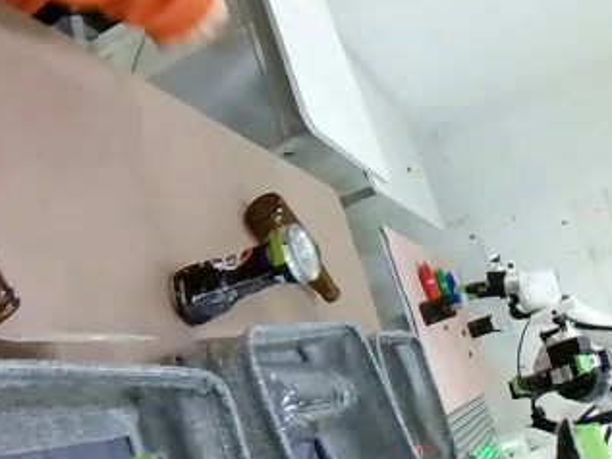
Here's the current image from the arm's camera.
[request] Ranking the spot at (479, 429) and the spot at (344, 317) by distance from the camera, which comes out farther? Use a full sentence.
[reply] Measured from the camera, the farther of the spot at (479, 429) and the spot at (344, 317) is the spot at (479, 429).
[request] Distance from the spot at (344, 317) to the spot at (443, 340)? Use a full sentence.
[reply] The estimated distance from the spot at (344, 317) to the spot at (443, 340) is 1.29 metres.
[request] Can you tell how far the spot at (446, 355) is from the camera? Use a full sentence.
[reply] In camera coordinates, the spot at (446, 355) has a depth of 2.24 metres.
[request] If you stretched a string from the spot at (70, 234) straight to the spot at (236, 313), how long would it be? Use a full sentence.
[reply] The Euclidean distance from the spot at (70, 234) to the spot at (236, 313) measures 0.25 metres.
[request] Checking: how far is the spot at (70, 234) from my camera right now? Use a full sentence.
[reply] Relative to the camera, the spot at (70, 234) sits at a depth of 0.53 metres.
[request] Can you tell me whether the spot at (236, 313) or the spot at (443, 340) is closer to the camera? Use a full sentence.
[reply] Weighing the spot at (236, 313) against the spot at (443, 340) for camera distance, the nearer is the spot at (236, 313).
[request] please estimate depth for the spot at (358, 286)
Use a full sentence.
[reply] The picture puts the spot at (358, 286) at a depth of 1.21 metres.
